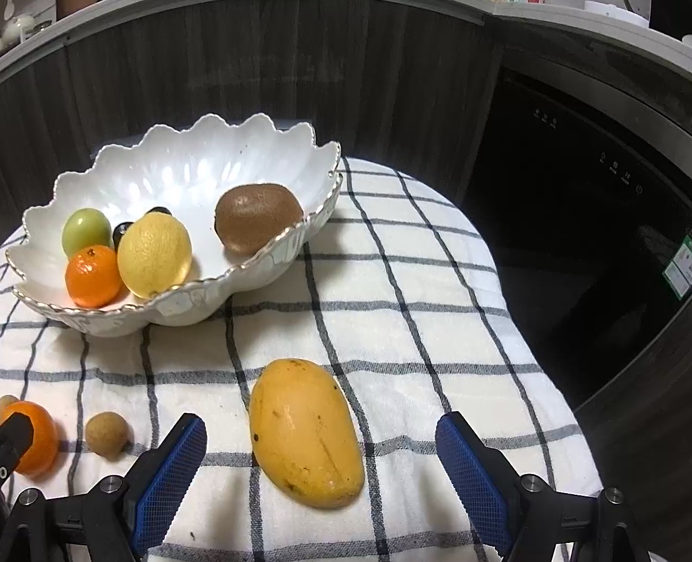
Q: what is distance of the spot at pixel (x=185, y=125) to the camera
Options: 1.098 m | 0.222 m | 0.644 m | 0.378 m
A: 0.644 m
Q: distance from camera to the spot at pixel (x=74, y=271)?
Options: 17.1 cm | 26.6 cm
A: 17.1 cm
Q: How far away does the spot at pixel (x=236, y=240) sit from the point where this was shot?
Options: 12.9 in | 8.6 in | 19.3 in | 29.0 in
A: 8.6 in
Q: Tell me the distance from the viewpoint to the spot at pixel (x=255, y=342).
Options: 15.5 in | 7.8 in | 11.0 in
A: 7.8 in
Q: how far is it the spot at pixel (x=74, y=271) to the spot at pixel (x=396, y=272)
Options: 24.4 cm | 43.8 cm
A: 24.4 cm
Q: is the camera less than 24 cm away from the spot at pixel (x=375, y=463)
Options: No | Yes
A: Yes
